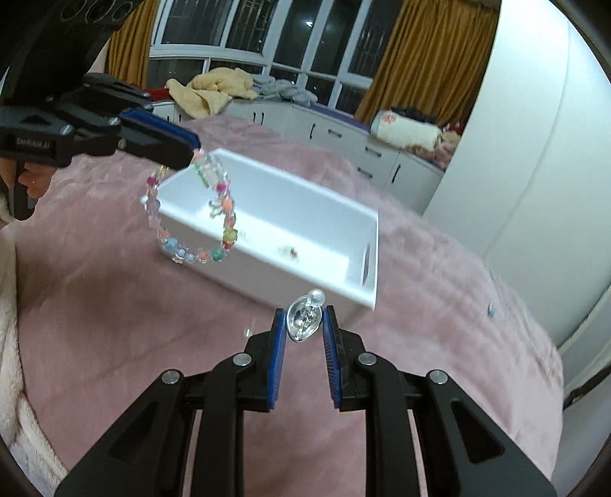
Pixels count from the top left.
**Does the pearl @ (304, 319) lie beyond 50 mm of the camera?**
Yes

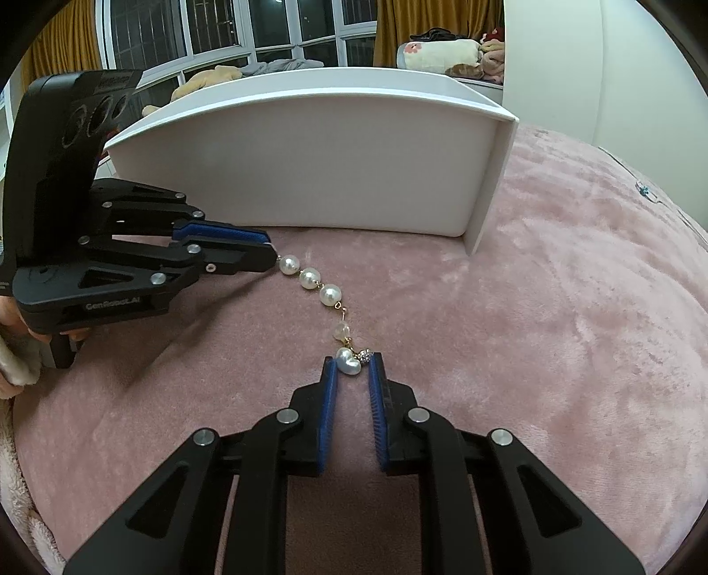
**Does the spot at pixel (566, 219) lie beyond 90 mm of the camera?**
Yes

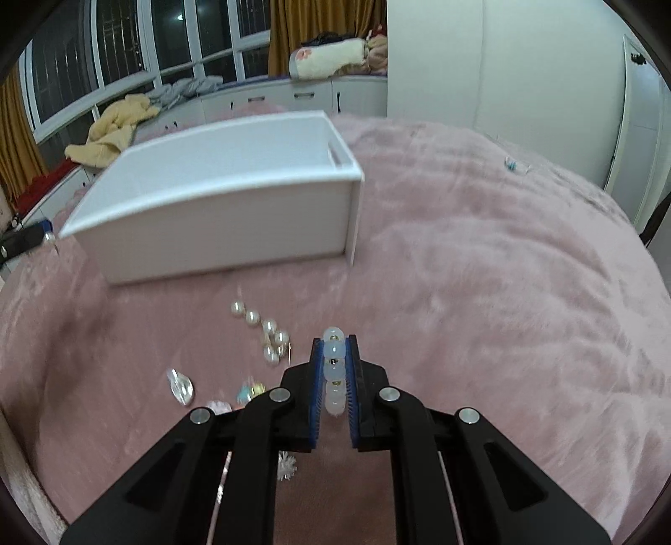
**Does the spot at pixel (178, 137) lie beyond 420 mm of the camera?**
No

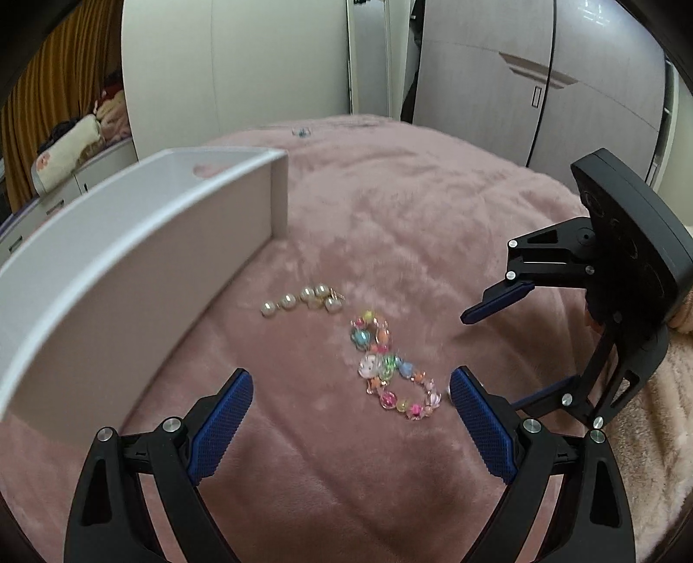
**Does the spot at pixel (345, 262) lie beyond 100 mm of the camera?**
Yes

